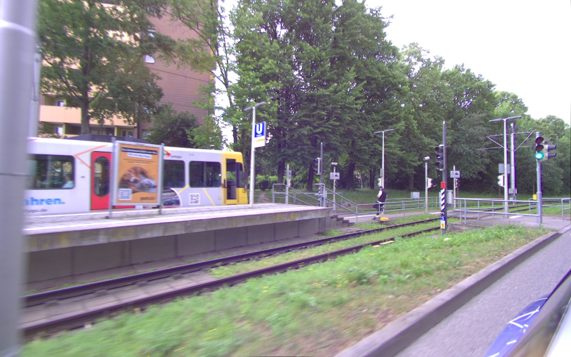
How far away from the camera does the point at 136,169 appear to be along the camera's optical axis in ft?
29.9

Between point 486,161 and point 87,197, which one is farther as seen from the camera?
point 486,161

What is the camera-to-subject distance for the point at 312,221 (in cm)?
1199

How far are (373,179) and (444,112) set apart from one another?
472 inches

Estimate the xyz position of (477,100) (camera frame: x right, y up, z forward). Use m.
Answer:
(24.80, 9.09, 37.32)

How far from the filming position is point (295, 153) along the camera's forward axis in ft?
78.6

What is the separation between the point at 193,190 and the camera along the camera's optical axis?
504 inches

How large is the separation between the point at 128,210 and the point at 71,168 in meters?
2.35

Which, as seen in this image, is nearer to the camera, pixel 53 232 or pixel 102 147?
pixel 53 232

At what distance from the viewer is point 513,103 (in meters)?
55.9

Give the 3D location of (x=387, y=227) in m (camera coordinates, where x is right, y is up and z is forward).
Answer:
(4.55, -2.15, 12.66)

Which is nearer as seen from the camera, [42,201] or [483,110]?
[42,201]

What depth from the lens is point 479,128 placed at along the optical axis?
3453 centimetres

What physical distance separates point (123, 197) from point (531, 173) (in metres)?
56.3

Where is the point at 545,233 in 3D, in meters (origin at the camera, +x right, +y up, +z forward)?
(6.91, -1.46, 7.73)

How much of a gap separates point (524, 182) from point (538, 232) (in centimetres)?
5825

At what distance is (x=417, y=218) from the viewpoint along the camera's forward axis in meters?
16.4

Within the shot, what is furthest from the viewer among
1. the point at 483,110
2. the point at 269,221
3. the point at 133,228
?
the point at 483,110

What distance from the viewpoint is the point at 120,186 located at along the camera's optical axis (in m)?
8.80

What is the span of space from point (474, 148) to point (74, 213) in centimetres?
3826

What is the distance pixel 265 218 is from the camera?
31.3 ft

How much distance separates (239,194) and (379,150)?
1678 cm

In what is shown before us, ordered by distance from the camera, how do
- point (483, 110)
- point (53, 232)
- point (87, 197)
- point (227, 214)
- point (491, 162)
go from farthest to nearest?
point (491, 162)
point (483, 110)
point (87, 197)
point (227, 214)
point (53, 232)
